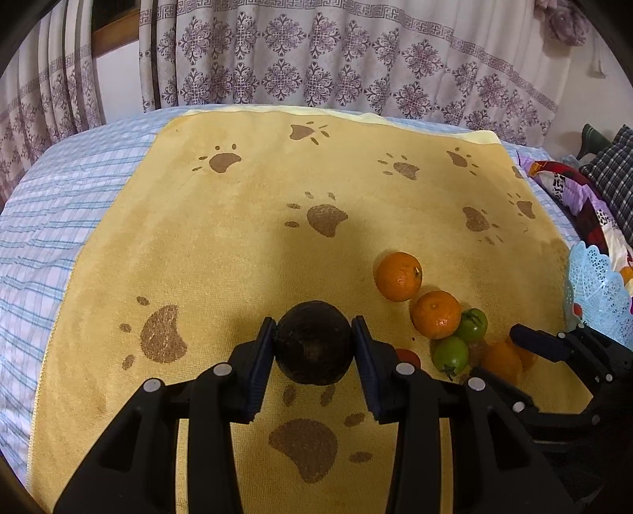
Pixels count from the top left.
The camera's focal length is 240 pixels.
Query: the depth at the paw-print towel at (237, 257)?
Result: 0.187 metres
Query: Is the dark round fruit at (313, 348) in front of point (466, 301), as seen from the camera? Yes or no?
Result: yes
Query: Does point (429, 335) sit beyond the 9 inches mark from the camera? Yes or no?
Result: no
